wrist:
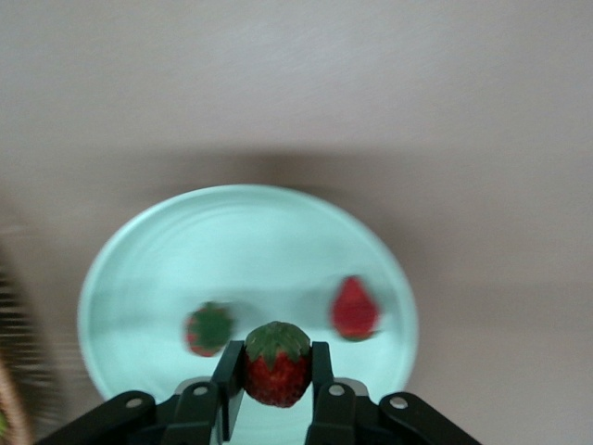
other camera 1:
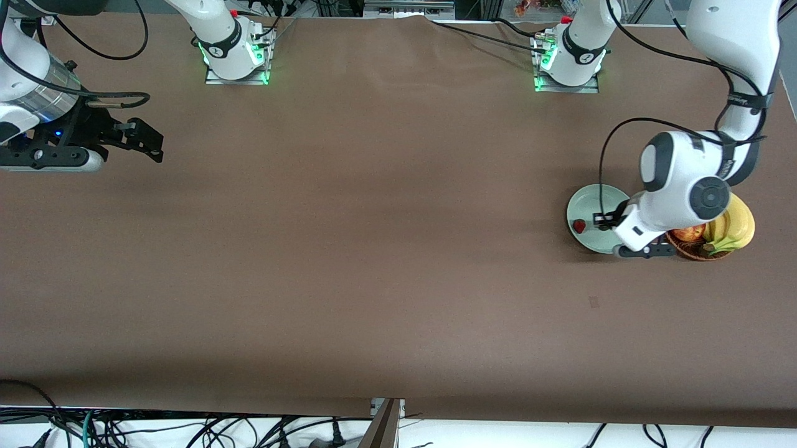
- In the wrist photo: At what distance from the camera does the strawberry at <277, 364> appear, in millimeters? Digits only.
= 137
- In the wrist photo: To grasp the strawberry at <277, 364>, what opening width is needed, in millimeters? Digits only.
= 26
